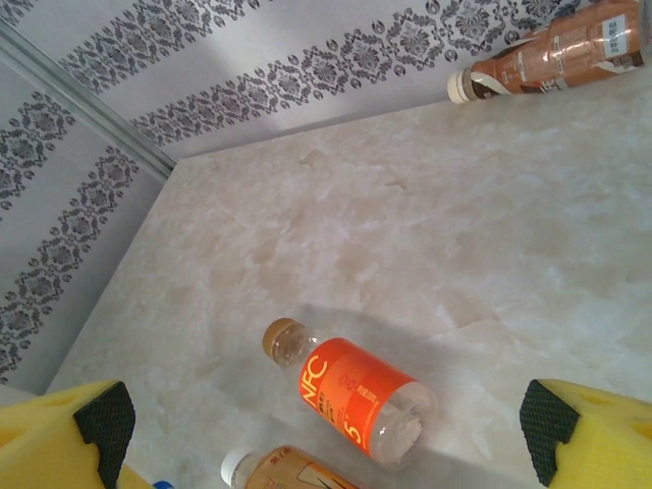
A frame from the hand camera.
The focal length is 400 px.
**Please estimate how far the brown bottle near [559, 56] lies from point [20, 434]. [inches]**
16.0 in

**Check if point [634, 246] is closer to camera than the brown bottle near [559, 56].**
yes

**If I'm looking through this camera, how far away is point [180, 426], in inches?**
16.3 in

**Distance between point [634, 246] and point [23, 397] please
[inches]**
25.6 in

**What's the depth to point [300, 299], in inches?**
16.4 in

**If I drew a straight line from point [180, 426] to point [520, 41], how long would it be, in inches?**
19.6 in

